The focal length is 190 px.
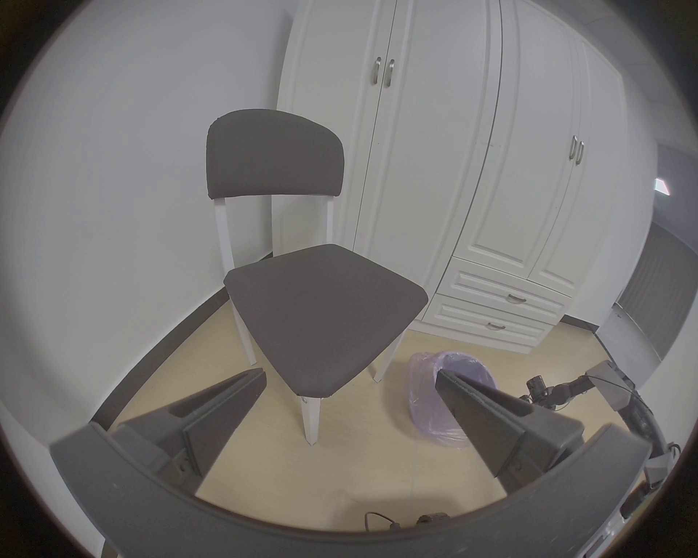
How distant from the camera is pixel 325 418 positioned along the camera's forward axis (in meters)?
0.53

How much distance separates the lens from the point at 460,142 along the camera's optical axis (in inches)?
19.12

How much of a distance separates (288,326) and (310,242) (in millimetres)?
575

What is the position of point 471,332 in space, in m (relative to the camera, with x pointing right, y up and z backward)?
(0.639, -0.271, -0.853)

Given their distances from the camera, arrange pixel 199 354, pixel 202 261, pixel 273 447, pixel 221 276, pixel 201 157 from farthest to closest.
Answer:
pixel 221 276
pixel 202 261
pixel 199 354
pixel 201 157
pixel 273 447

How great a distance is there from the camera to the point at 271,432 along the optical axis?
0.46 m

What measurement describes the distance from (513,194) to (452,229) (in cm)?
27.7

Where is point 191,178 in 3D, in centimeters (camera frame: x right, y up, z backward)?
(-59.4, 38.4, -52.4)

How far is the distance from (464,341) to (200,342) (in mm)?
1300

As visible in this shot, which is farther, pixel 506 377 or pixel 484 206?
pixel 506 377

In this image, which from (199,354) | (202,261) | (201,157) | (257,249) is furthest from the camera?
(257,249)

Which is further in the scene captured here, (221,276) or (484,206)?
(221,276)

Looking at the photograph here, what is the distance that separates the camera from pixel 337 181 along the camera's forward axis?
1.749ft

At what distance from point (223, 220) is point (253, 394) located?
41.3 centimetres

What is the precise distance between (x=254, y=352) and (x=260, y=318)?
1.685 feet

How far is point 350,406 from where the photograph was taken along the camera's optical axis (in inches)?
22.88

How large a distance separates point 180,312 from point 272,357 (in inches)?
27.67

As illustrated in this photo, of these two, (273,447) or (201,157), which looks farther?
(201,157)

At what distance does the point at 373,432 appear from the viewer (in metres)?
0.51

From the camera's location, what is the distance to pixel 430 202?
62.1cm

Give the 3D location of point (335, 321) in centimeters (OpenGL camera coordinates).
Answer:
(-2.3, -7.1, -32.2)

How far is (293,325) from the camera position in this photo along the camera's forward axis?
0.30m

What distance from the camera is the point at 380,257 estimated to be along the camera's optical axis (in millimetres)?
778
